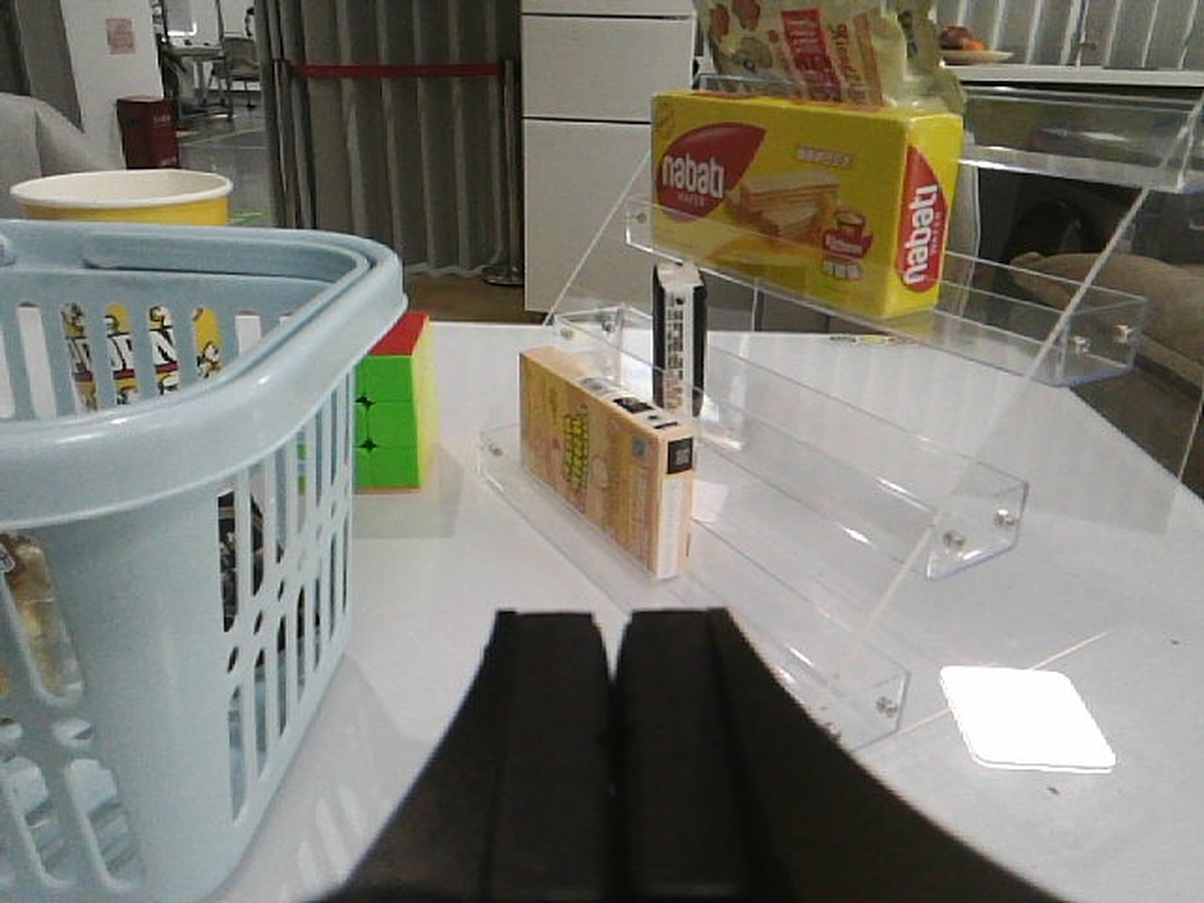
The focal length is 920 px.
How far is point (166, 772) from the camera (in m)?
0.27
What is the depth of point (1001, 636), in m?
0.46
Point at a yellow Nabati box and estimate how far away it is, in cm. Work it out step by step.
Pixel: (813, 198)
Edge pixels: (793, 293), (809, 101)
Size in pixels = sqrt((809 - 793)^2 + (293 - 101)^2) = 193 px
Real size: about 9.3 cm
Distance = focal length * real size / size in pixels = 920 * 9.3 / 193 = 44.3 cm
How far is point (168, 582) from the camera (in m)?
0.24
